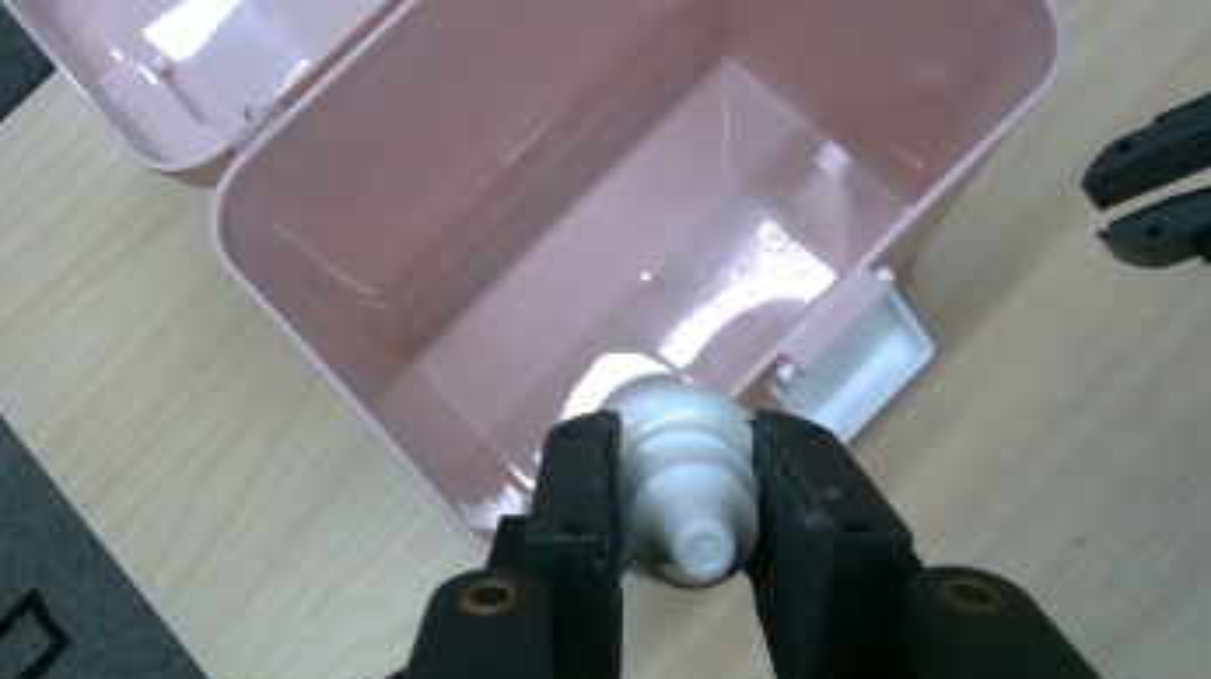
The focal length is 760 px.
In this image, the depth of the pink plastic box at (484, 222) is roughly 344 millimeters.
